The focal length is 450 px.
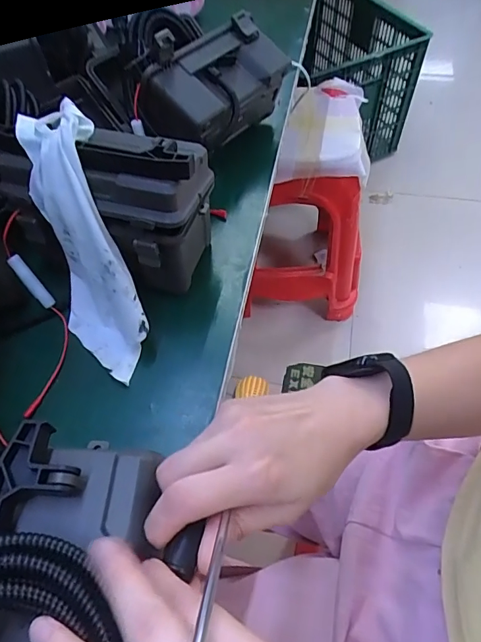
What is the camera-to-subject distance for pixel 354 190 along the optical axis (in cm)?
91.1

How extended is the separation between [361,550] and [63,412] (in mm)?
318

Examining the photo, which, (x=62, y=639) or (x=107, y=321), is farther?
(x=107, y=321)

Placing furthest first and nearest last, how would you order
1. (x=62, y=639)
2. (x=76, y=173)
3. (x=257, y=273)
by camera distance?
(x=257, y=273) → (x=76, y=173) → (x=62, y=639)

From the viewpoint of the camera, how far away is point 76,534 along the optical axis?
9.18 inches

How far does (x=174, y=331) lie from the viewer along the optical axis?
436 mm

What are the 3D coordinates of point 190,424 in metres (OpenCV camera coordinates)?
(-0.043, 0.089, 0.383)

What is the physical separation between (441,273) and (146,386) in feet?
4.833

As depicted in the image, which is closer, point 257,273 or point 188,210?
point 188,210

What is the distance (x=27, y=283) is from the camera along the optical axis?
0.427m

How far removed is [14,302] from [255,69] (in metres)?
0.369

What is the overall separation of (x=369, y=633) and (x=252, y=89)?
57.9 cm

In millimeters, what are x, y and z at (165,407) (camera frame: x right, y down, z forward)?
(-66, 76, 392)

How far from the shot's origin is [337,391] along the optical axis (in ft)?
0.946

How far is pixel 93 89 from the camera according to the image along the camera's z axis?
0.553 meters

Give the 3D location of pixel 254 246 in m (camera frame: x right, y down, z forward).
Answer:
(0.015, -0.081, 0.488)

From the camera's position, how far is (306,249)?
1.423 metres

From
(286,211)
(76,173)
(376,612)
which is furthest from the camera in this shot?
(286,211)

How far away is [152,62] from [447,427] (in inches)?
17.68

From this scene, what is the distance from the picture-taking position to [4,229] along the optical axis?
0.405 metres

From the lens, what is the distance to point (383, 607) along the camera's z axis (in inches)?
16.33

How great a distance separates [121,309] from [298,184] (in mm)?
621

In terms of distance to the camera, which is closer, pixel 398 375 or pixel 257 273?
pixel 398 375
